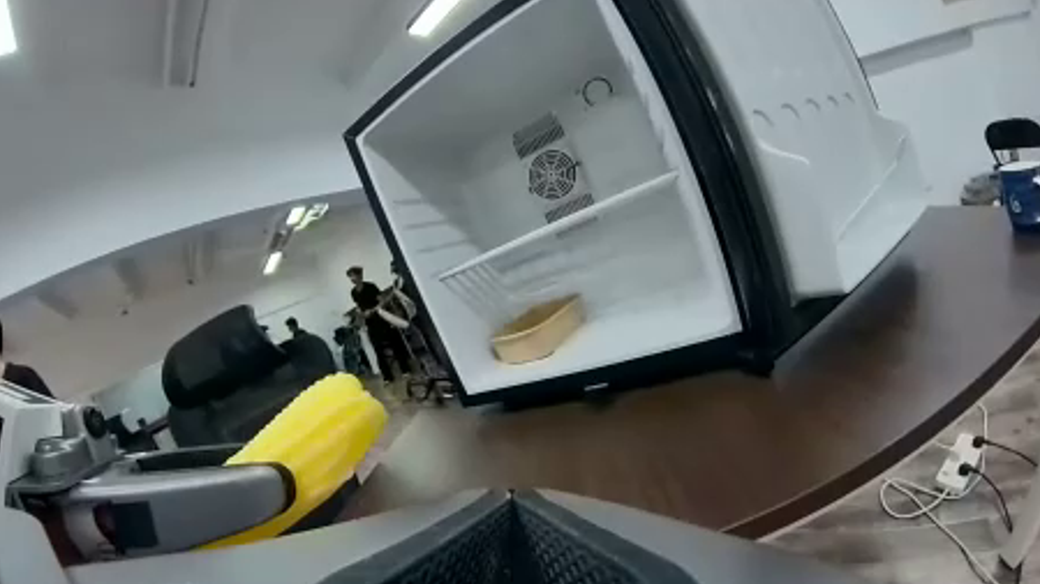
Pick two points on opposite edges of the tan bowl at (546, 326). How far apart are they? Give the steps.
Actual size ≈ 15.4 cm
Edge pixels: (499, 357), (581, 305)
Size in pixels = √((581 - 499)² + (357 - 305)²) = 97 px
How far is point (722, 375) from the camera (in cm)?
36.5
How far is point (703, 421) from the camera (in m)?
0.312
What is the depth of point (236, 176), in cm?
234.8
